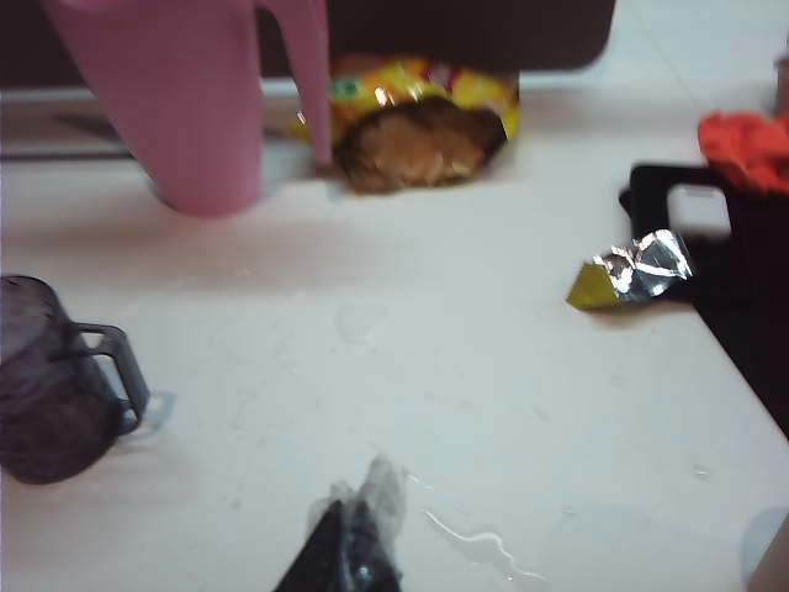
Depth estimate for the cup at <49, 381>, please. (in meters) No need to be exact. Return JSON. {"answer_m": 0.29}
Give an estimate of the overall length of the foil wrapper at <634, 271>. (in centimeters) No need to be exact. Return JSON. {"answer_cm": 9}
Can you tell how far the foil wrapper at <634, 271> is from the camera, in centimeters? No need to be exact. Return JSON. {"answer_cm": 40}
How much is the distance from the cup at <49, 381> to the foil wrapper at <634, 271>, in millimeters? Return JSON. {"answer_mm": 372}
